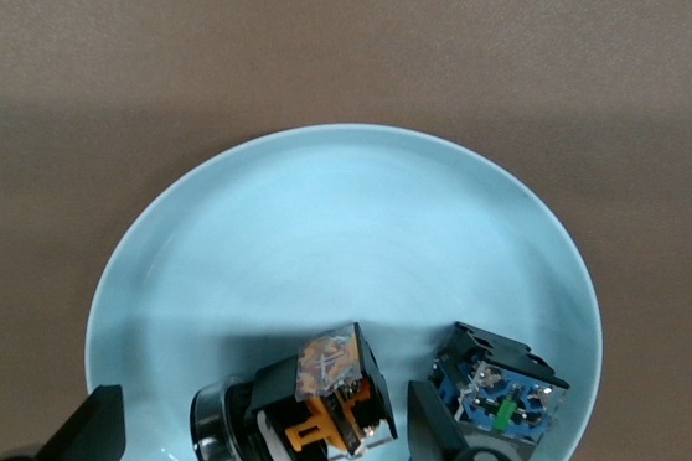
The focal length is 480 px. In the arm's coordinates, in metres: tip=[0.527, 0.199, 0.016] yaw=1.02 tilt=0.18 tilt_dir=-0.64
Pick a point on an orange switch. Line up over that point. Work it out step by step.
Orange switch: pixel (301, 410)
Spot straight below the gripper: (268, 392)
Error right in the picture: about 0.011 m
Error up in the picture: about -0.001 m
Picture right, in the arm's axes = (cos(yaw), sin(yaw)) = (cos(1.02), sin(1.02)) = (0.523, 0.852)
Picture up, in the arm's axes = (-sin(yaw), cos(yaw)) = (-0.852, 0.523)
Move = error right * picture right + error up * picture up = 0.011 * (0.523, 0.852) + (-0.001) * (-0.852, 0.523) = (0.007, 0.009) m
New position = tip + move = (0.527, 0.199) + (0.007, 0.009) = (0.534, 0.208) m
Distance to move = sqrt(0.007^2 + 0.009^2) = 0.011 m
Lined up already (within 0.02 m)? 0.011 < 0.02, so yes
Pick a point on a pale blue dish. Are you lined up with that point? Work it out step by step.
Pale blue dish: pixel (308, 219)
Spot straight below the gripper: (268, 392)
Error right in the picture: about 0.015 m
Error up in the picture: about 0.054 m
Picture right, in the arm's axes = (cos(yaw), sin(yaw)) = (cos(1.02), sin(1.02)) = (0.523, 0.852)
Picture up, in the arm's axes = (-sin(yaw), cos(yaw)) = (-0.852, 0.523)
Move = error right * picture right + error up * picture up = 0.015 * (0.523, 0.852) + 0.054 * (-0.852, 0.523) = (-0.038, 0.041) m
New position = tip + move = (0.527, 0.199) + (-0.038, 0.041) = (0.489, 0.240) m
Distance to move = sqrt((-0.038)^2 + 0.041^2) = 0.056 m
Lined up (within 0.02 m)? 0.056 >= 0.02, so no
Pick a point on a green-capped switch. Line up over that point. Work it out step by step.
Green-capped switch: pixel (494, 384)
Spot straight below the gripper: (268, 392)
Error right in the picture: about 0.078 m
Error up in the picture: about 0.002 m
Picture right, in the arm's axes = (cos(yaw), sin(yaw)) = (cos(1.02), sin(1.02)) = (0.523, 0.852)
Picture up, in the arm's axes = (-sin(yaw), cos(yaw)) = (-0.852, 0.523)
Move = error right * picture right + error up * picture up = 0.078 * (0.523, 0.852) + 0.002 * (-0.852, 0.523) = (0.039, 0.068) m
New position = tip + move = (0.527, 0.199) + (0.039, 0.068) = (0.566, 0.267) m
Distance to move = sqrt(0.039^2 + 0.068^2) = 0.078 m
Lined up already (within 0.02 m)? 0.078 >= 0.02, so no
